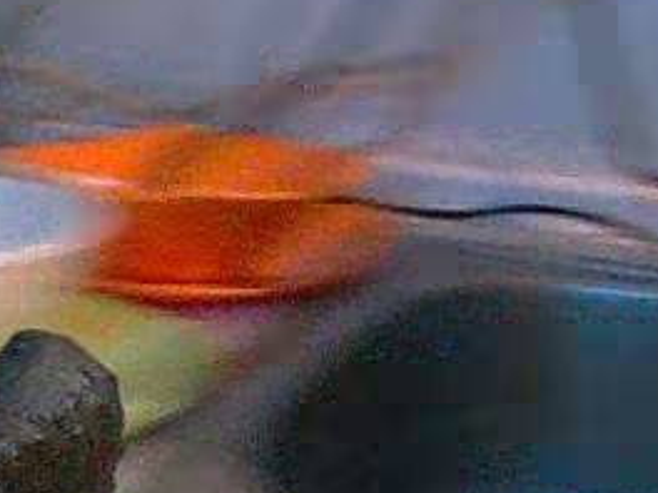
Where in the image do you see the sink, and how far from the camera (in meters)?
(579, 476), 0.590 meters

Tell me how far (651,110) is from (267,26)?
26.2 cm

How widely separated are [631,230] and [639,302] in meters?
0.09

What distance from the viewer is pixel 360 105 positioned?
27.36 inches

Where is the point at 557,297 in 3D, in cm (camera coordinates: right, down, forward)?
(13.3, 3.0, 57.6)

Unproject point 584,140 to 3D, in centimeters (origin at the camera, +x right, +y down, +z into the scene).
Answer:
(16.5, -6.8, 64.3)

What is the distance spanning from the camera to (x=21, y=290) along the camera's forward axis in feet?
1.11

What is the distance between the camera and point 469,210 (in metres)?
0.68

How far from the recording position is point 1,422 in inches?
3.00

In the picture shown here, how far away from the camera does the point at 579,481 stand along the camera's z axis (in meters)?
0.59

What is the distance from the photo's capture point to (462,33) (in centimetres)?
64.6

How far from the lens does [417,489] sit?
0.57 metres

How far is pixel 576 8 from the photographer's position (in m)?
0.62
